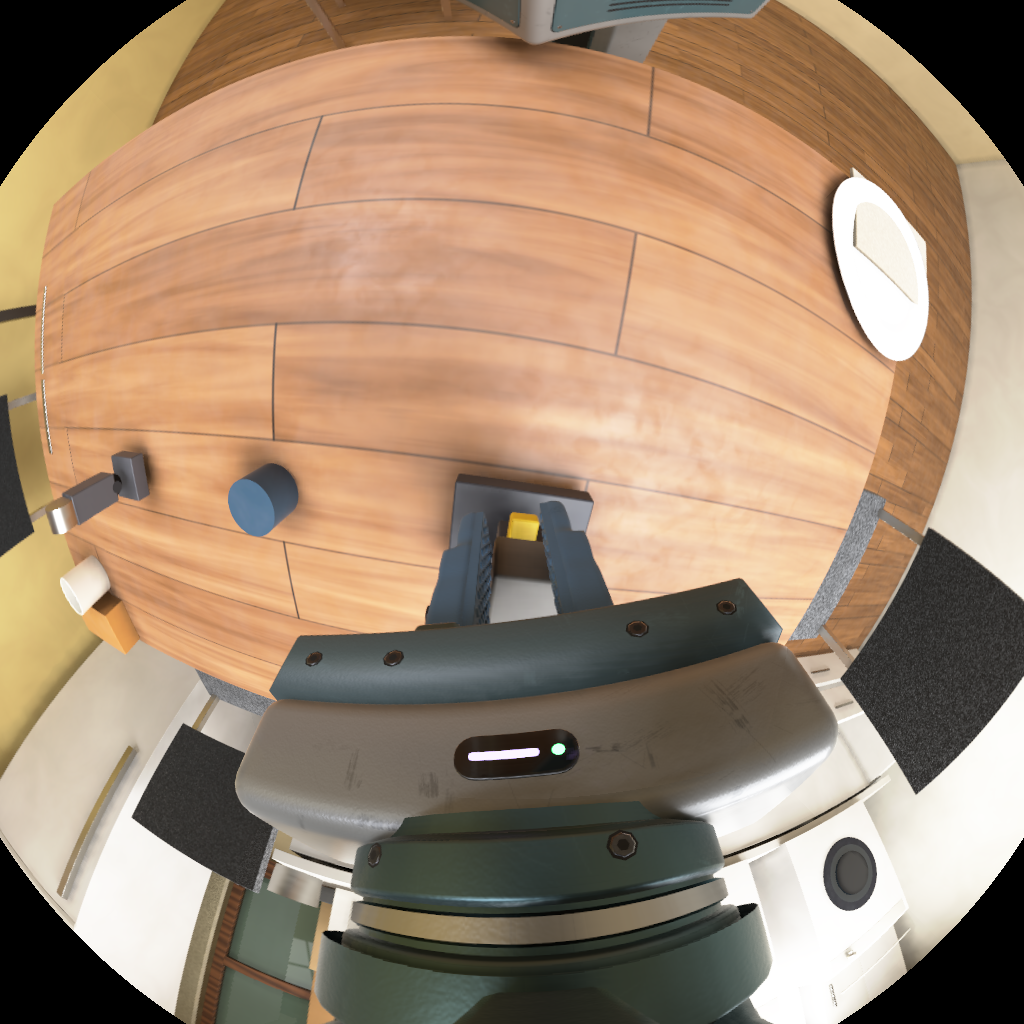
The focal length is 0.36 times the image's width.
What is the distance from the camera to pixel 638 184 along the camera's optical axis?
20.3 centimetres

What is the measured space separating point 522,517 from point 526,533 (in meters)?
0.011

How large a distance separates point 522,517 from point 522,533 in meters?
0.010

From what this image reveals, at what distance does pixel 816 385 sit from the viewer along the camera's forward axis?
10.60 inches

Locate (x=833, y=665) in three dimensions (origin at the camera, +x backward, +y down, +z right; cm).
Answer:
(-137.5, 87.1, 182.5)

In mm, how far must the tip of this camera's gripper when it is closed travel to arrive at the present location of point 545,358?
168

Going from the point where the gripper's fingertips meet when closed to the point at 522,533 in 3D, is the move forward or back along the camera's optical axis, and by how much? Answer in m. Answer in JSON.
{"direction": "forward", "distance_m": 0.068}

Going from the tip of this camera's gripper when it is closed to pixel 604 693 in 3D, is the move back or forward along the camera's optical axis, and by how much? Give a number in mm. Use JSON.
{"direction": "back", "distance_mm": 109}

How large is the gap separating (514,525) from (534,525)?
1.3 centimetres

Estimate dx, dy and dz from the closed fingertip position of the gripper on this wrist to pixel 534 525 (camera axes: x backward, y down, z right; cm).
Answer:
(-6.7, 0.2, 1.3)

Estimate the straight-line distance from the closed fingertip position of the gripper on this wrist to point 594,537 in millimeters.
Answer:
190

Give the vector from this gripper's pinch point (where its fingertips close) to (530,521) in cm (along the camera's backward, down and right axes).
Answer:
(-6.6, 0.0, 1.0)

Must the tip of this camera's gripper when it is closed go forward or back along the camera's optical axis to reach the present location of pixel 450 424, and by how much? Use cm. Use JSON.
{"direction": "forward", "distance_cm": 12.8}

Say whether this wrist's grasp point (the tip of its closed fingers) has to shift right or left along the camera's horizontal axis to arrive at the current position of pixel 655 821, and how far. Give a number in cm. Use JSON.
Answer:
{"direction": "right", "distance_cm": 1.7}

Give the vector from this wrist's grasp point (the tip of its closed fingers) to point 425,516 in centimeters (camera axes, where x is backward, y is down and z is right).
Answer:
(-16.2, -0.2, -8.0)

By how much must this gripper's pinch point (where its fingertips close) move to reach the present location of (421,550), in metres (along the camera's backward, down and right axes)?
(-0.177, 0.030, -0.088)

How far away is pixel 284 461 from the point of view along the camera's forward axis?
30.1cm

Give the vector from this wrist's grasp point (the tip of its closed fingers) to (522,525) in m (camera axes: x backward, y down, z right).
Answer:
(-0.066, 0.002, 0.005)

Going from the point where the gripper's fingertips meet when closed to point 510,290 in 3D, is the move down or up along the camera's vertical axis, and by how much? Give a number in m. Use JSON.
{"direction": "up", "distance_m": 0.178}

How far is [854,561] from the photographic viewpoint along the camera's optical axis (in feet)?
2.221
